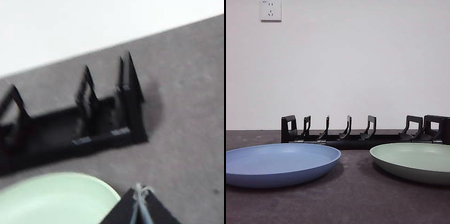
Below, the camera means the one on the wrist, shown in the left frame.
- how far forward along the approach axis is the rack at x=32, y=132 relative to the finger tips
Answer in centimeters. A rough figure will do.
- 34 cm
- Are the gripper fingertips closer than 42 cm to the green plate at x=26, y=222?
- yes
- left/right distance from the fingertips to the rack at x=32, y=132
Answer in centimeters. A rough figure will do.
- 17 cm left
